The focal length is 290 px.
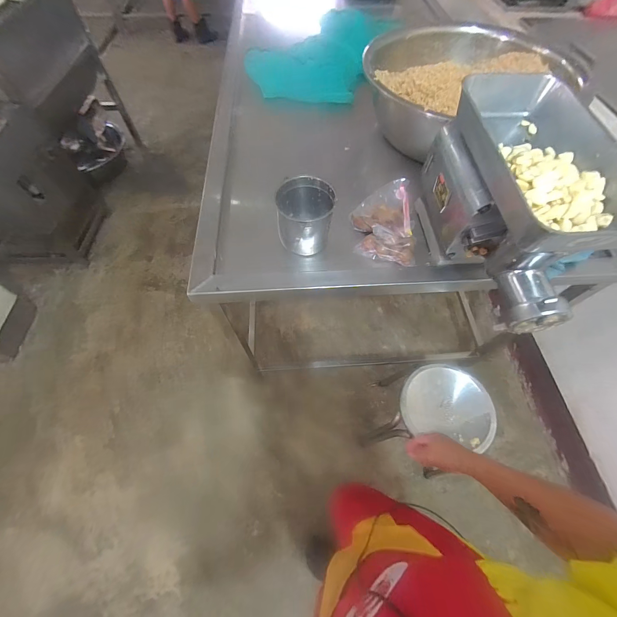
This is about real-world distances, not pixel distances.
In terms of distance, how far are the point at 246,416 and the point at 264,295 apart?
603mm

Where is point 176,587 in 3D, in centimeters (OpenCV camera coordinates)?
(-46.6, 98.7, 100.8)

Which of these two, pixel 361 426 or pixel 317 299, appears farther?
pixel 317 299

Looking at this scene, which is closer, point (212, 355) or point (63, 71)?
point (212, 355)

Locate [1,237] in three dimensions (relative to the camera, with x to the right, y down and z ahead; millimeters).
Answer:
(-1463, -336, 1358)

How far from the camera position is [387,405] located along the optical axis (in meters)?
1.295

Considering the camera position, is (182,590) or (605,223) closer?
(605,223)

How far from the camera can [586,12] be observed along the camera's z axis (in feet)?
5.048

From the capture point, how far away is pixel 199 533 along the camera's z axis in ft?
3.545

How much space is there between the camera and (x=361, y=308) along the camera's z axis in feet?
4.862

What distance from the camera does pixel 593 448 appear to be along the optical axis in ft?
3.488

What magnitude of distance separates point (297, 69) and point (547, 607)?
1412mm

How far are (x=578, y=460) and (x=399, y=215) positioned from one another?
1.258 metres

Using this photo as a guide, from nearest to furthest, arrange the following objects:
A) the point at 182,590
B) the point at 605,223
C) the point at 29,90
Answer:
the point at 605,223
the point at 182,590
the point at 29,90

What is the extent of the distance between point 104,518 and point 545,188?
1.651m

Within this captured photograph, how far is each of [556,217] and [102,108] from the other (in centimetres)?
256.1

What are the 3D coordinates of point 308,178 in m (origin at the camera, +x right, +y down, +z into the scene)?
(0.000, -0.288, 0.631)

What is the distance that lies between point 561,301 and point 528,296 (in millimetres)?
50

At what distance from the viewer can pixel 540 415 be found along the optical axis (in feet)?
4.168

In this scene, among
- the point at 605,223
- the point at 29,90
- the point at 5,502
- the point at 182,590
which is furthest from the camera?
the point at 29,90

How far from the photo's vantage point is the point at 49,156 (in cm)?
139.2

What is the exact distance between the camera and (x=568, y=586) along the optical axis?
19.9 centimetres

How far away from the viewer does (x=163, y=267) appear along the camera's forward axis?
5.302ft
